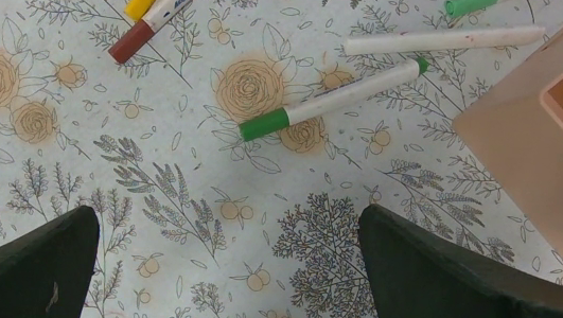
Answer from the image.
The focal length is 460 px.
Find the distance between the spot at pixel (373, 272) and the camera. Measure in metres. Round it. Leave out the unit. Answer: 0.14
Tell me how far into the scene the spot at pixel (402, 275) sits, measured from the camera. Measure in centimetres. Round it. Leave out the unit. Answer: 12
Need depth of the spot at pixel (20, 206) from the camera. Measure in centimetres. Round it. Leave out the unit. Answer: 28
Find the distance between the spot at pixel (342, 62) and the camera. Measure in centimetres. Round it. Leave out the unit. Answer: 30
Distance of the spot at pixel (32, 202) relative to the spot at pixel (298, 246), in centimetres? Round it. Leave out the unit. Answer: 17
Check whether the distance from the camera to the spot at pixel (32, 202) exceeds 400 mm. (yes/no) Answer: no
